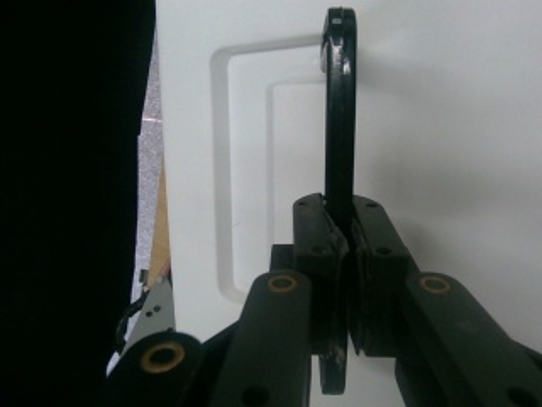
Is the gap between the camera and the spot at pixel (x=112, y=104) smaller than 20 inches? Return a boolean.

false

If you stretched a string from the spot at pixel (x=70, y=260) straight to the spot at pixel (x=2, y=207), how long would it be?

My estimate is 8.4 inches.

Estimate how far from the lens the spot at pixel (x=7, y=187) is.

Depth: 37.0 inches.

Tell me how far into the scene the spot at pixel (x=2, y=207) sits, measured from the camera.

I'd estimate 37.0 inches.

The spot at pixel (x=24, y=112): more than 20 inches from the lens or not? Return a boolean.

true

Work out how far the spot at pixel (x=94, y=194) is from the camera's viewpoint.

Estimated at 42.6 inches.

How far back from the lens is the spot at pixel (x=70, y=260)?

I'd estimate 41.8 inches.

How far off is the spot at pixel (x=100, y=153) from the spot at pixel (x=7, y=187)?

I get 9.1 inches.

